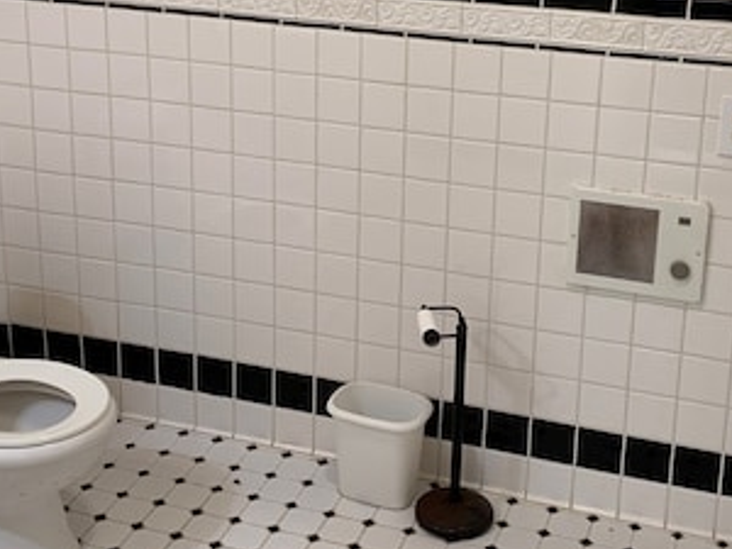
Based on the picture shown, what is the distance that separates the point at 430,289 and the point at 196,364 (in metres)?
0.74

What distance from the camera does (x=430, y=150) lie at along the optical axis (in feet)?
9.70

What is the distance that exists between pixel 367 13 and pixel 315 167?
421mm

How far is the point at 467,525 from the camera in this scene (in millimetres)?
3043

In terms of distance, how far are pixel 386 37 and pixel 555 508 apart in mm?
1266

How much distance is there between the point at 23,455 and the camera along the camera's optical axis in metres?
2.64

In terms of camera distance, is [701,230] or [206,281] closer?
[701,230]

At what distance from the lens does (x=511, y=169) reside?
114 inches

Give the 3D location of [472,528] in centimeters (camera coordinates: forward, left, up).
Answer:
(304, -26, -61)

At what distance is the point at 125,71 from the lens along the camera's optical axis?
10.4 feet

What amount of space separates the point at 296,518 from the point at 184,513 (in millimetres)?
280

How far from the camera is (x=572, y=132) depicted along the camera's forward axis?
2810 mm

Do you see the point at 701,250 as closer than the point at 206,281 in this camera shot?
Yes

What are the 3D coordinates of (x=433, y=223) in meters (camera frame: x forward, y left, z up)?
(3.02, -0.17, 0.13)

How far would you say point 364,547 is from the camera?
301 centimetres

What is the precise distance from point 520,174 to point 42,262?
1.40m

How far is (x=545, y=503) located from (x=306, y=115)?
1160mm

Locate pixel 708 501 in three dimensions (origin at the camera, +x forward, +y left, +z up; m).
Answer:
(3.03, -0.84, -0.55)

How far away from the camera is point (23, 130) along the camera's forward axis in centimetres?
333

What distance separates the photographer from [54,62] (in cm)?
322
